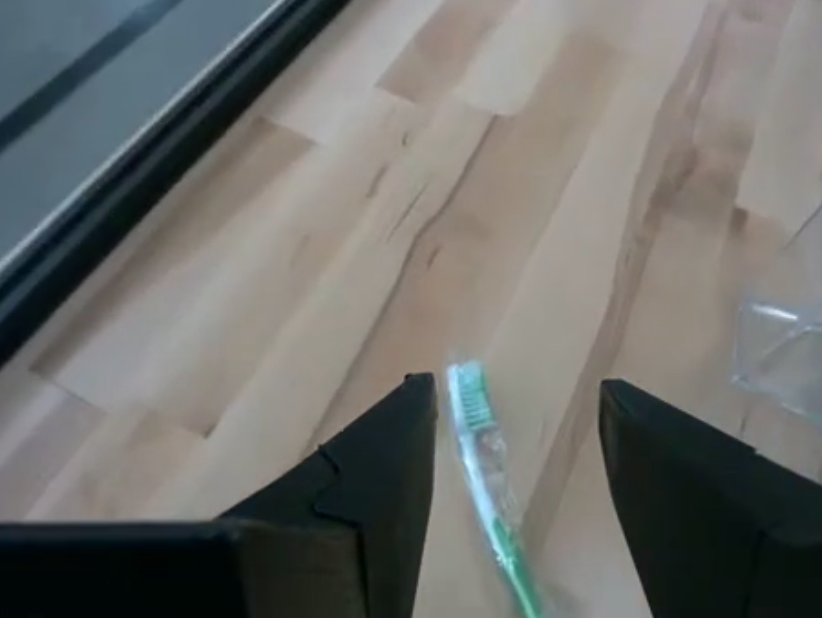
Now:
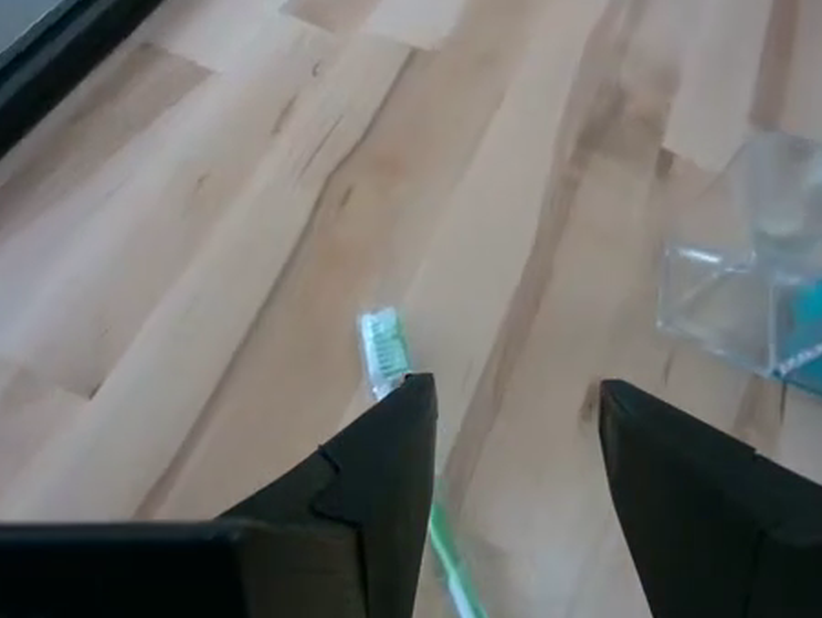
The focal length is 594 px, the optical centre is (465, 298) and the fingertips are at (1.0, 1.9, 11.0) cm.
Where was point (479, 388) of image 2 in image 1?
[557, 440]
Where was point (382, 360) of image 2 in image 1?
[468, 410]
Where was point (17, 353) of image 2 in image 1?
[146, 396]
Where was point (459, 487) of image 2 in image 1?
[537, 538]
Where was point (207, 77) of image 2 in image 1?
[310, 148]
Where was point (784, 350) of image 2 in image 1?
out of view
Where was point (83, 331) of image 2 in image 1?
[201, 378]
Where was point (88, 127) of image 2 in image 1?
[212, 192]
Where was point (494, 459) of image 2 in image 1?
[571, 511]
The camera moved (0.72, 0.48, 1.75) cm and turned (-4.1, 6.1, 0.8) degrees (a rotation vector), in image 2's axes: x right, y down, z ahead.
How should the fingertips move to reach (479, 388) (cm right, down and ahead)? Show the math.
Same point in image 1: (557, 440)
Lens distortion: small
Corrected for the turn = (557, 440) rotated by (4.1, -6.1, -0.8) degrees = (494, 394)
Shift in x = 494 - 479 = 15 px
Pixels from centre = 494 - 465 = 29 px
Depth = (focal length * move right - pixels from centre * move ahead) / shift = (594 * 0.72 - 29 * 1.75) / 15 = (427.68 - 50.75) / 15 = 376.93 / 15 = 25.1 cm
Right of the camera = (x - centre x) * depth / focal length = (479 - 465) * 25.1 / 594 = 0.6 cm
Down from the camera = (y - centre y) * depth / focal length = (388 - 298) * 25.1 / 594 = 3.8 cm
Offset = (right, down, depth) - fingertips = (0.6, 3.8, 25.1) - (1.0, 1.9, 11.0) = (-0.4, 1.9, 14.1) cm
If I closed now, would that point be between the fingertips? no
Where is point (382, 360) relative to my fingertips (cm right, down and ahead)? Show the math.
Same point in image 1: (468, 410)
Lens distortion: small
Corrected for the turn = (468, 410) rotated by (4.1, -6.1, -0.8) degrees = (406, 367)
Shift in x = 406 - 382 = 24 px
Pixels from centre = 406 - 465 = -59 px
Depth = (focal length * move right - pixels from centre * move ahead) / shift = (594 * 0.72 - (-59) * 1.75) / 24 = (427.68 - (-103.25)) / 24 = 530.93 / 24 = 22.1 cm
Right of the camera = (x - centre x) * depth / focal length = (382 - 465) * 22.1 / 594 = -3.1 cm
Down from the camera = (y - centre y) * depth / focal length = (360 - 298) * 22.1 / 594 = 2.3 cm
Offset = (right, down, depth) - fingertips = (-3.1, 2.3, 22.1) - (1.0, 1.9, 11.0) = (-4.1, 0.4, 11.1) cm
If I closed now, would that point be between the fingertips? no
